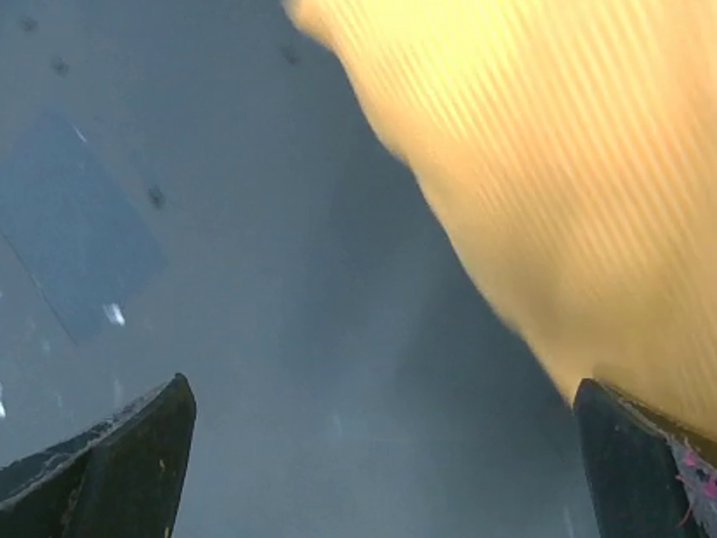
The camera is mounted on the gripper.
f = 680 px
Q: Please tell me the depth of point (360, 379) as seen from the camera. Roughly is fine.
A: About 9 inches.
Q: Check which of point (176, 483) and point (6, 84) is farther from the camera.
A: Point (6, 84).
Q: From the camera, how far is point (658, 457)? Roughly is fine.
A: About 4 inches.
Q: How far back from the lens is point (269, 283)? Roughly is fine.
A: About 9 inches.
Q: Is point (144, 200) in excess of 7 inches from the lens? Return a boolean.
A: True
